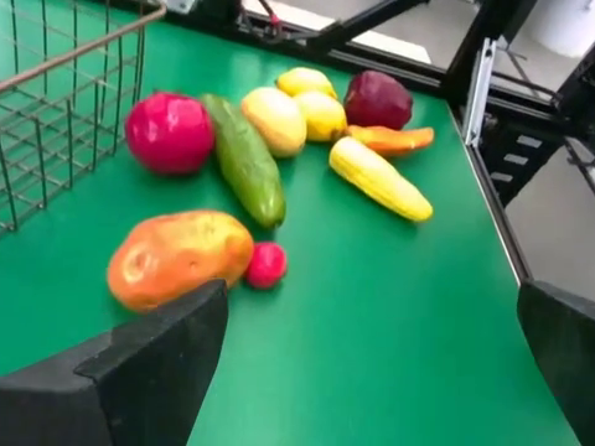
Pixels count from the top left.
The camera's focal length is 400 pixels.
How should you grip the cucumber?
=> Gently, across its narrow middle.
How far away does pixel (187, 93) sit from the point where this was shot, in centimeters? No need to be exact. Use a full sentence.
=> From the viewpoint of this photo, pixel (187, 93) is 46 centimeters away.
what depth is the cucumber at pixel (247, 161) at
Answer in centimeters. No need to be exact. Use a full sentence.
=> The camera is separated from the cucumber at pixel (247, 161) by 36 centimeters.
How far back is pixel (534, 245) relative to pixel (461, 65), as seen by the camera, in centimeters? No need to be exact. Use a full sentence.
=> From the viewpoint, pixel (534, 245) is farther than pixel (461, 65) by approximately 126 centimeters.
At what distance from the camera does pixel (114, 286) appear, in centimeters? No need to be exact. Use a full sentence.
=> The camera sees pixel (114, 286) at a depth of 26 centimeters.
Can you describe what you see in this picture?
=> Assorted fruits and vegetables, which look like toys or props, lie on a green surface beside a wire basket, with two dark gripper fingers in the foreground and black framework behind.
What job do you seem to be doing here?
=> I seem to be picking up and sorting pieces of produce, possibly into or out of a basket.
